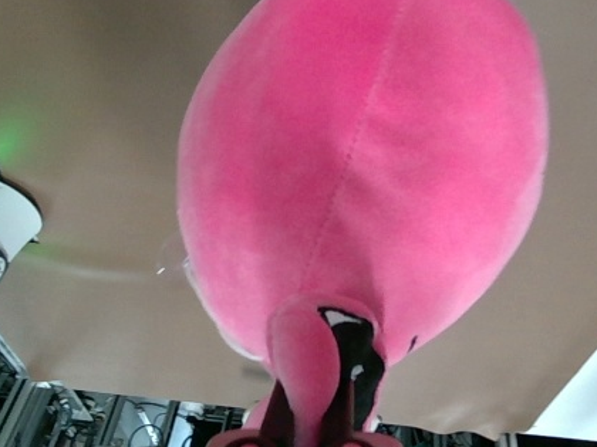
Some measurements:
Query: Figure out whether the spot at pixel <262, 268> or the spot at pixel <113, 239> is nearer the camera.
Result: The spot at pixel <262, 268>.
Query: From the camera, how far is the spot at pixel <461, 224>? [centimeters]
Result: 17.0 cm.
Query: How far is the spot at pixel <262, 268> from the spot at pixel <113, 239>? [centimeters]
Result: 78.9 cm.
